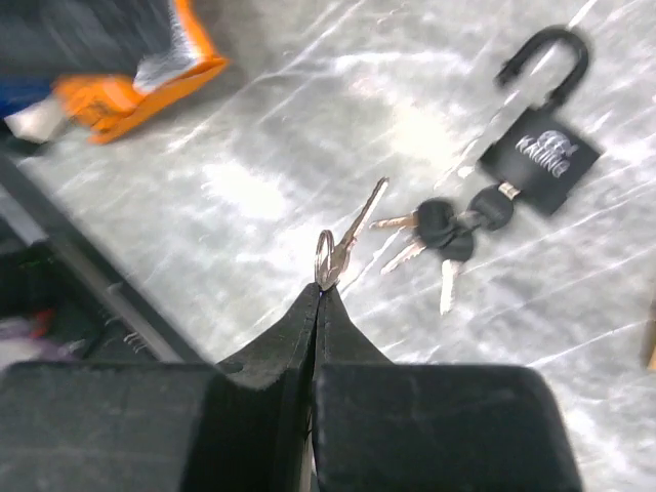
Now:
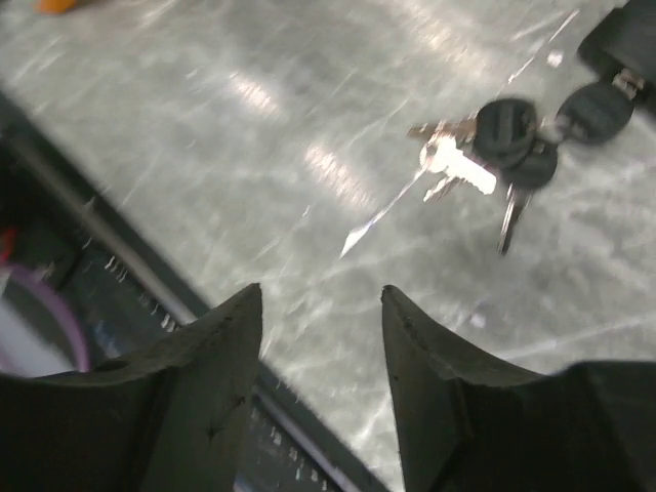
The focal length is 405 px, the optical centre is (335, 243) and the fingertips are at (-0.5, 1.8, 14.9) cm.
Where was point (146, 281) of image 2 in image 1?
[159, 350]
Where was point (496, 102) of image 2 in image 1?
[427, 202]
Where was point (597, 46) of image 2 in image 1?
[485, 166]
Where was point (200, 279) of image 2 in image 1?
[207, 345]
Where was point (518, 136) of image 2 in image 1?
[444, 225]
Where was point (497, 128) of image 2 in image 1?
[430, 220]
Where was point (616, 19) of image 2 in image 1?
[495, 150]
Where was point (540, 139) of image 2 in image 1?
[460, 226]
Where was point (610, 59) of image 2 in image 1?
[497, 173]
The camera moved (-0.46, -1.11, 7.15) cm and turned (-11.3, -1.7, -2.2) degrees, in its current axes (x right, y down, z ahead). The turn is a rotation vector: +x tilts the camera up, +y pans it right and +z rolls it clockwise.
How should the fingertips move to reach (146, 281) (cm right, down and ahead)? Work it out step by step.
Same point in image 1: (159, 350)
Lens distortion: small
Without the rotation = (159, 350) rotated by (11.3, 1.7, 2.2) degrees = (176, 261)
Parallax in x = 176 - 146 = 30 px
Pixels from centre = 176 - 335 = -159 px
Depth = (focal length * move right - pixels from centre * move ahead) / parallax = (405 * (-0.46) - (-159) * 7.15) / 30 = (-186.3 - (-1136.85)) / 30 = 950.55 / 30 = 31.7 cm
Right of the camera: about -15.0 cm
Down from the camera: about 3.0 cm
Offset = (right, down, depth) - fingertips = (-15.0, 3.0, 31.7) - (-0.5, 1.8, 14.9) = (-14.5, 1.2, 16.8) cm
Would closing now pinch that exact spot? no
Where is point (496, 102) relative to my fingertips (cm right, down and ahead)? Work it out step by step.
Same point in image 1: (427, 202)
Lens distortion: small
Without the rotation = (427, 202) rotated by (11.3, 1.7, 2.2) degrees = (447, 122)
Parallax in x = 447 - 496 = -49 px
Pixels from centre = 447 - 335 = 112 px
Depth = (focal length * move right - pixels from centre * move ahead) / parallax = (405 * (-0.46) - 112 * 7.15) / (-49) = (-186.3 - 800.8) / (-49) = -987.1 / (-49) = 20.1 cm
Right of the camera = (x - centre x) * depth / focal length = (496 - 335) * 20.1 / 405 = 8.0 cm
Down from the camera = (y - centre y) * depth / focal length = (102 - 243) * 20.1 / 405 = -7.0 cm
Offset = (right, down, depth) - fingertips = (8.0, -7.0, 20.1) - (-0.5, 1.8, 14.9) = (8.5, -8.8, 5.2) cm
Would closing now pinch that exact spot? no
